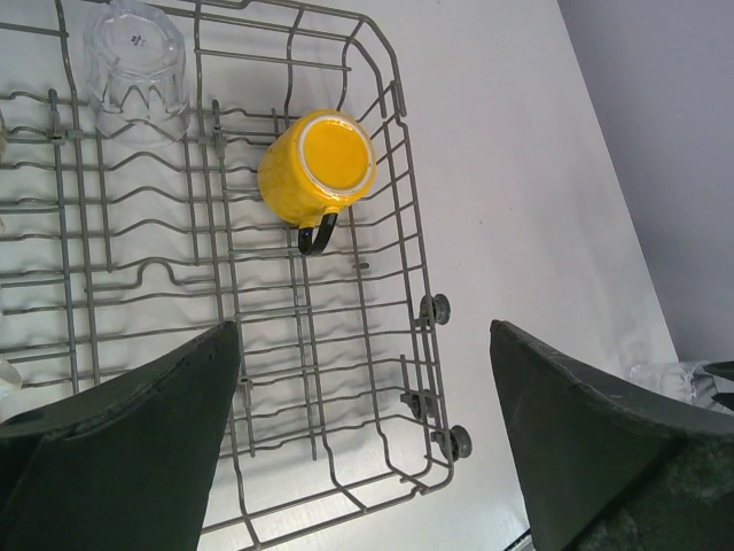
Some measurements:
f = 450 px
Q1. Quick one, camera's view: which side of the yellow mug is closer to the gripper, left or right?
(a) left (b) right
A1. b

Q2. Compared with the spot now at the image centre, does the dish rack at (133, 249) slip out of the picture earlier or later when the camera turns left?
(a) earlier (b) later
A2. b

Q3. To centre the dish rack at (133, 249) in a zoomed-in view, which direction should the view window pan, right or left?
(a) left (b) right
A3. a

